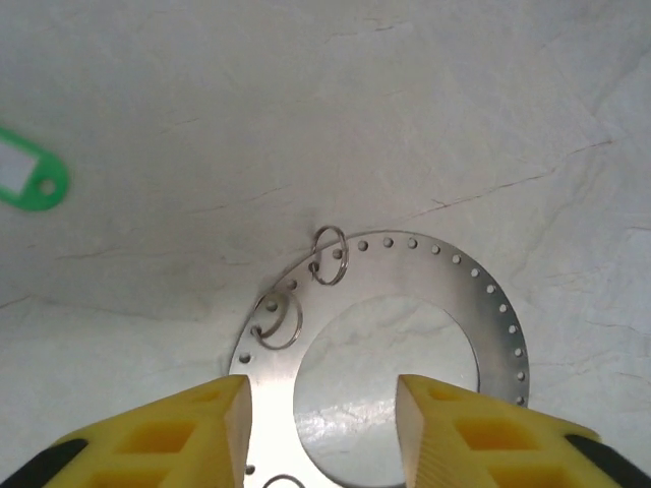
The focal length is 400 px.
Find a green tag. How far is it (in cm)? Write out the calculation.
Location: (35, 183)
Edge pixels: (34, 144), (34, 209)
Apparent size = 209 - 144 = 65 px
Actual size ≈ 2.3 cm
Depth = focal length × actual size / apparent size = 400 × 2.3 / 65 = 14.2 cm
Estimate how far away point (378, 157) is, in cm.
16.9
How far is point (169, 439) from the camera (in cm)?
7.2
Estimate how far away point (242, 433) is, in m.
0.085
